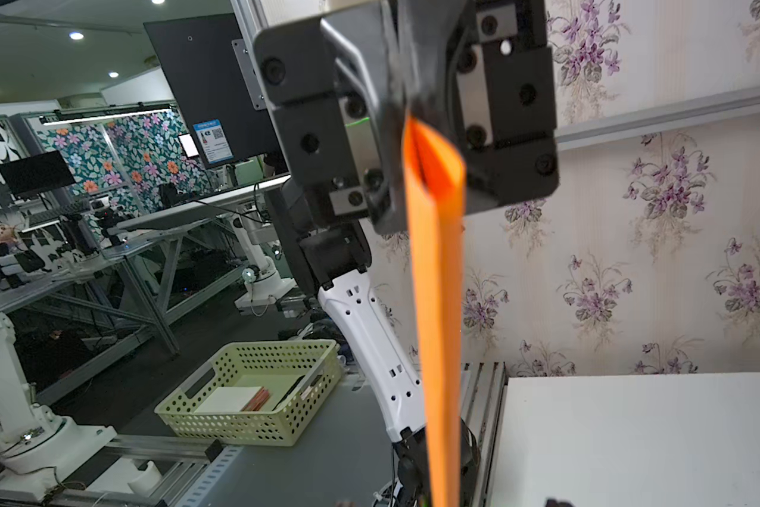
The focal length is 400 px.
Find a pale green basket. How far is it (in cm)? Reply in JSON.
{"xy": [236, 367], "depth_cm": 92.8}
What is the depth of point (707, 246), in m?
0.632
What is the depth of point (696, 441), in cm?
55.4
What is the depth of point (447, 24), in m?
0.101
